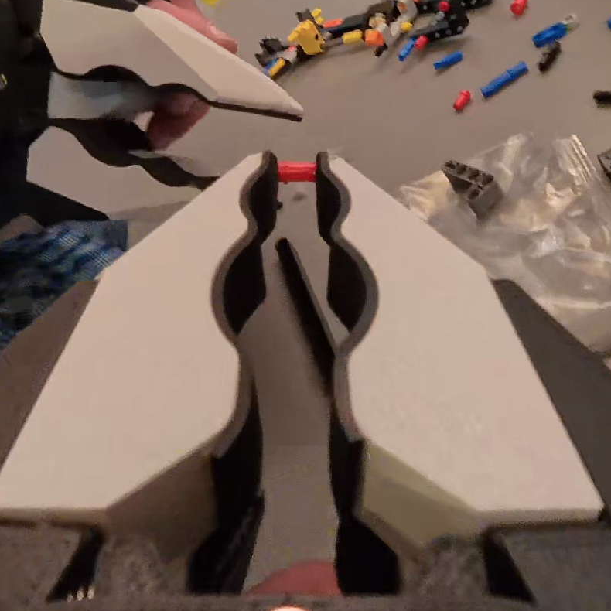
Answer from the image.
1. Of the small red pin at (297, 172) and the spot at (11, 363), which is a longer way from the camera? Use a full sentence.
Measured from the camera, the farther of the small red pin at (297, 172) and the spot at (11, 363) is the small red pin at (297, 172).
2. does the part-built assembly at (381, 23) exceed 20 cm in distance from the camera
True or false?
True.
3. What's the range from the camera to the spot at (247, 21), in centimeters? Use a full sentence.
The spot at (247, 21) appears at a camera distance of 59 cm.
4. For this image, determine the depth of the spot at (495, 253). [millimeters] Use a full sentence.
The distance between the lens and the spot at (495, 253) is 233 mm.
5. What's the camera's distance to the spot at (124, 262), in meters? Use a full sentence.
The depth of the spot at (124, 262) is 0.10 m.
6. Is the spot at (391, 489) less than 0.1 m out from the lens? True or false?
True.
